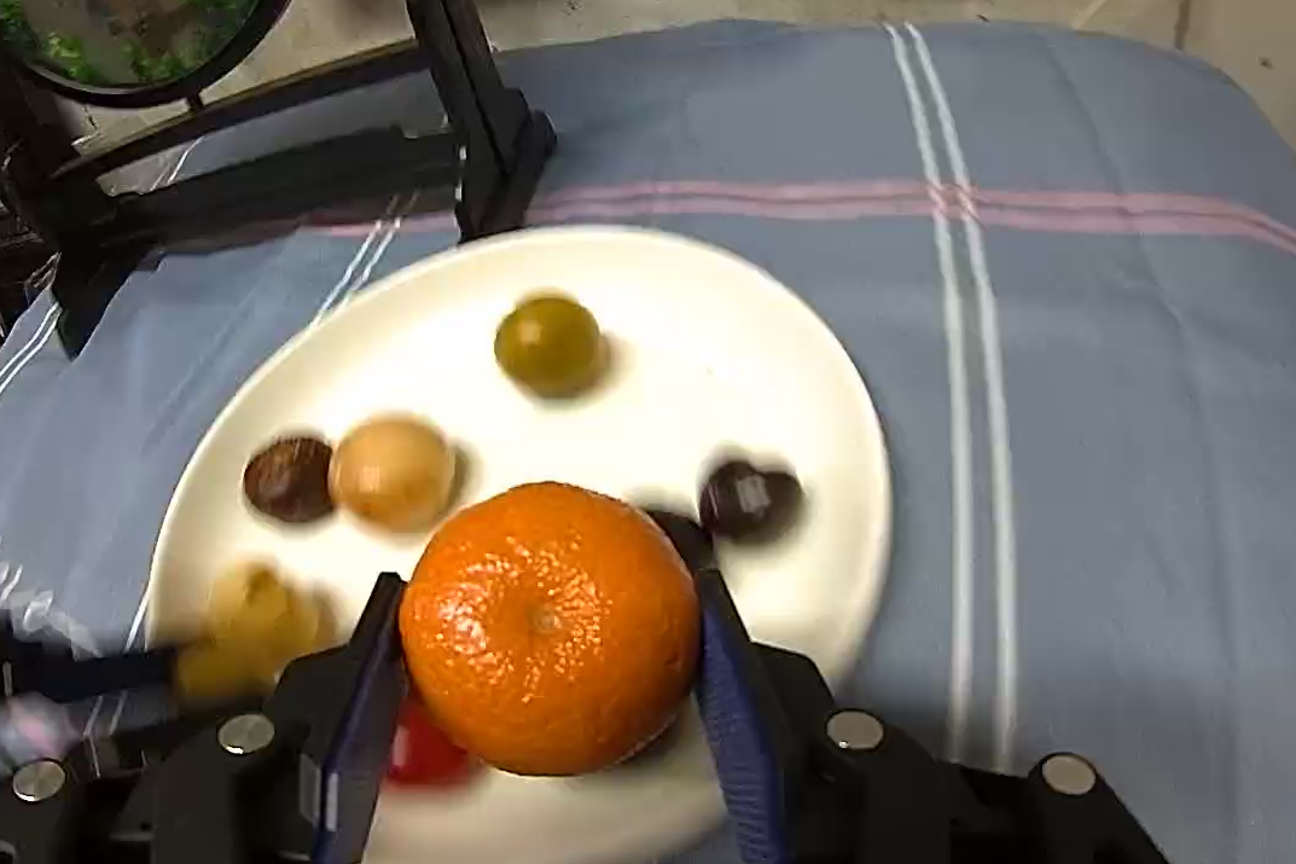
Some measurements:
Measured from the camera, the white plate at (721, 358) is 0.266 m away.
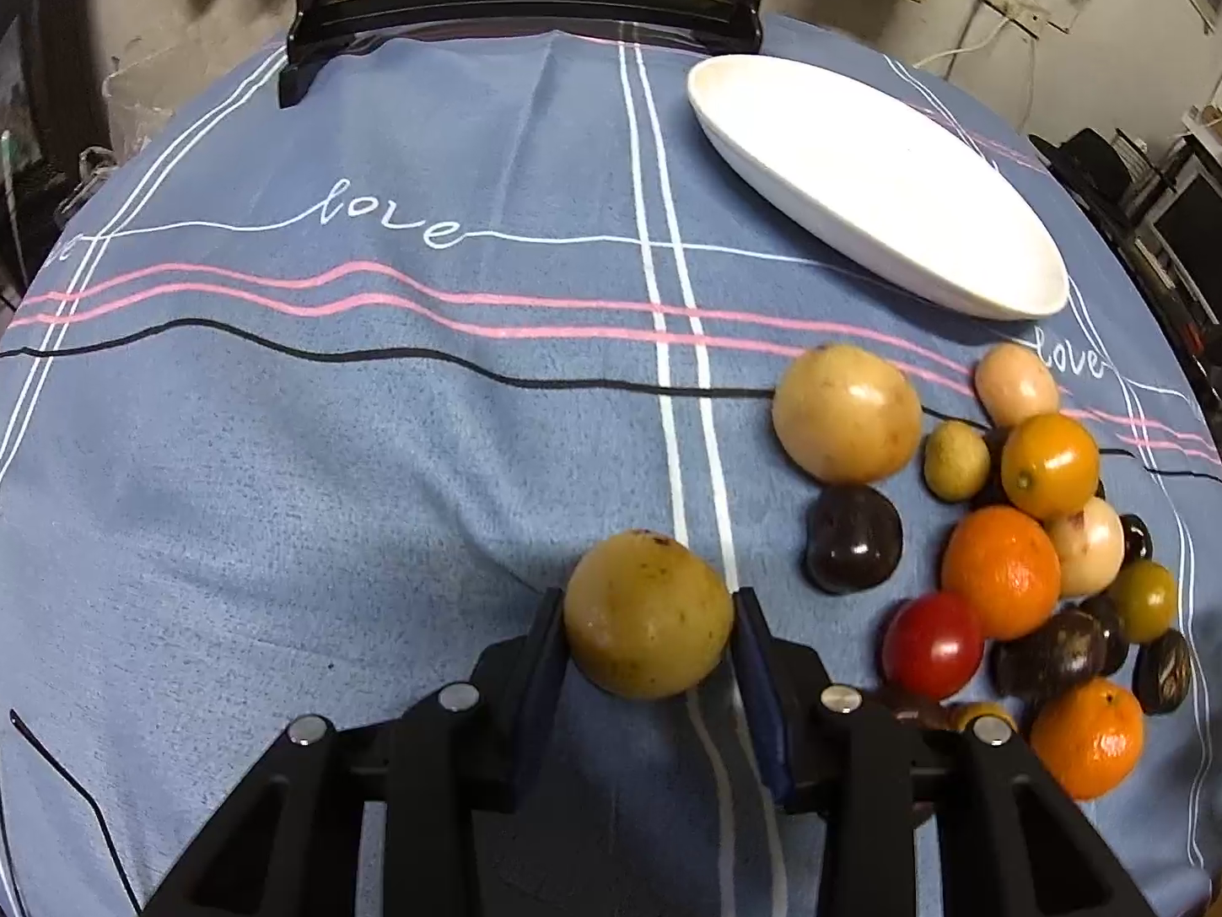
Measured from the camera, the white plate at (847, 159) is 0.267 m away.
